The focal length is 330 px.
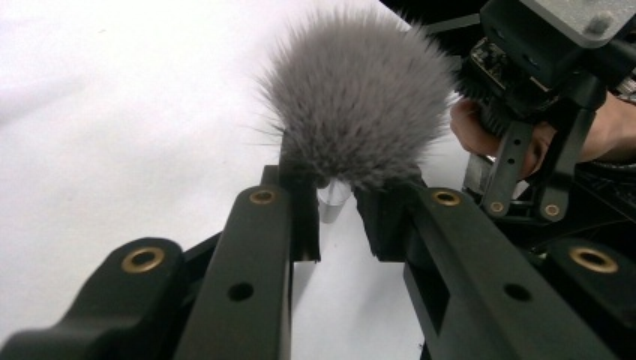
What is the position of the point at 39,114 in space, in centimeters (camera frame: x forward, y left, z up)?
(18.3, 15.7, 3.7)

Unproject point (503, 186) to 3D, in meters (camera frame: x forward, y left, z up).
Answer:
(0.159, -0.092, -0.004)

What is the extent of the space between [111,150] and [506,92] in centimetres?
22.2

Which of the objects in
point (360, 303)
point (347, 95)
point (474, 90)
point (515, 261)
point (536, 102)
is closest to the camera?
point (515, 261)

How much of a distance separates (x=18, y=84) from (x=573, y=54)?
0.287m

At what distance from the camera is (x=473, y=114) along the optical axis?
0.683 ft

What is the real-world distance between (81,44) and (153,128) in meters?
0.080

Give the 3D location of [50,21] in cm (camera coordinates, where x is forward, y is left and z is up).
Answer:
(21.6, 17.8, 10.6)

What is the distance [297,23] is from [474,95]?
8.84 inches

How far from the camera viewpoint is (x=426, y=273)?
3.18 inches

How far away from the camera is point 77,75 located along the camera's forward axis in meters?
0.205

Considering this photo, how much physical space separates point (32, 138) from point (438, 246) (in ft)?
0.698

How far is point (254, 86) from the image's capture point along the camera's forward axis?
10.58 inches

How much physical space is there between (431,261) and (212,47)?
0.848ft

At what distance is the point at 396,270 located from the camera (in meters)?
0.236

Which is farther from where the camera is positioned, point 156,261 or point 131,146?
point 131,146

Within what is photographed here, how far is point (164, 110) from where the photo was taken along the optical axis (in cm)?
22.0

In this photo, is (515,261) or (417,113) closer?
(515,261)

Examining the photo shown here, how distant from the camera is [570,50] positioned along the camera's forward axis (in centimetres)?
13.6

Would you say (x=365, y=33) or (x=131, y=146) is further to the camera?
(x=131, y=146)

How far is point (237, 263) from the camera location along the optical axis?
0.195 ft

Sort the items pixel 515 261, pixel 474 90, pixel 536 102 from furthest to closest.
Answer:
pixel 474 90, pixel 536 102, pixel 515 261

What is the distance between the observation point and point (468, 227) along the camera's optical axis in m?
0.069
